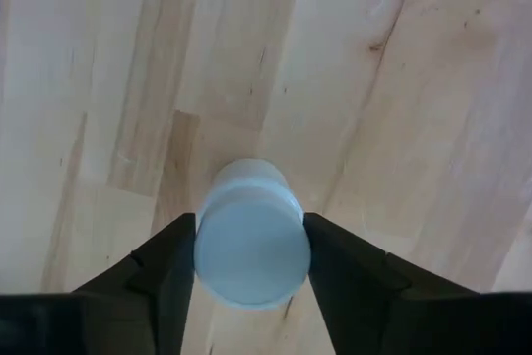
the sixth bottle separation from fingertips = 0.013 meters
